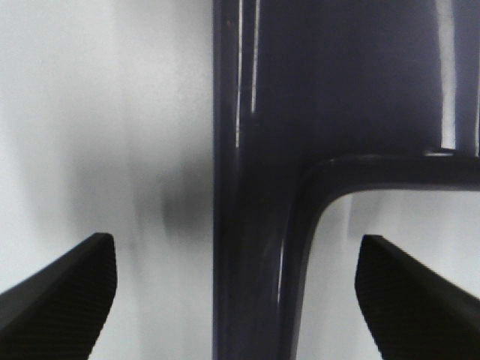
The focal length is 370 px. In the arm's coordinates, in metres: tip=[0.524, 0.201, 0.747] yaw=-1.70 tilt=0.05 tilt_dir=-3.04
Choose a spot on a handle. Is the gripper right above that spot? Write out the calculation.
Handle: pixel (251, 226)
Where the gripper would land: (237, 234)
Error right in the image: about 0.005 m
Error up in the image: about 0.004 m
Image right, in the arm's axes = (cos(yaw), sin(yaw)) = (cos(-1.70), sin(-1.70)) = (-0.129, -0.992)
Image up, in the arm's axes = (-sin(yaw), cos(yaw)) = (0.992, -0.129)
Move = error right * image right + error up * image up = 0.005 * (-0.129, -0.992) + 0.004 * (0.992, -0.129) = (0.003, -0.005) m
Target = tip + move = (0.524, 0.201) + (0.003, -0.005) = (0.527, 0.196) m
Distance to move = sqrt(0.003^2 + (-0.005)^2) = 0.006 m
Lined up (within 0.02 m)? 0.006 < 0.02, so yes
